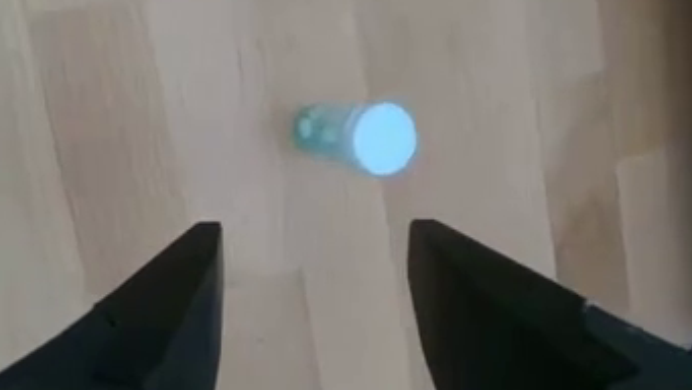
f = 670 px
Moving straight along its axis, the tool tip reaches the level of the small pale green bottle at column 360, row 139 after 13.0 cm.
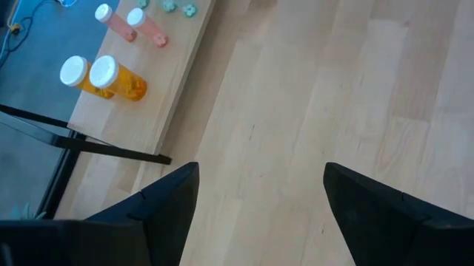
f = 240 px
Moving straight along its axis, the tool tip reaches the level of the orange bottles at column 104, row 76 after 22.3 cm.
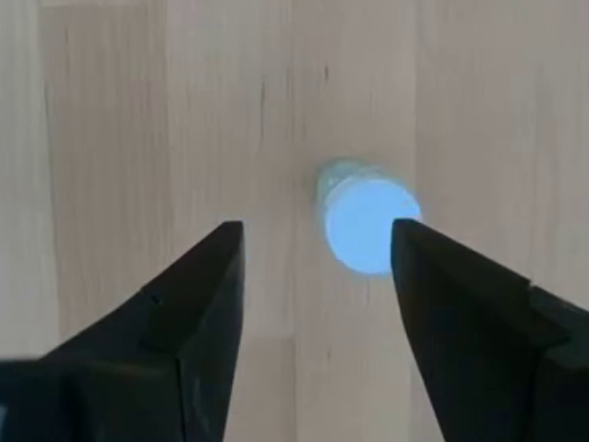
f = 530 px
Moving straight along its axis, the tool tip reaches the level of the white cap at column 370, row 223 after 3.3 cm.
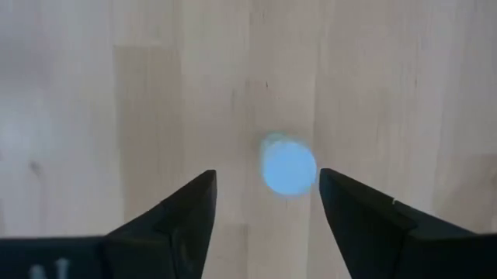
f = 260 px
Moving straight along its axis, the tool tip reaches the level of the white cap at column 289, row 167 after 1.9 cm.
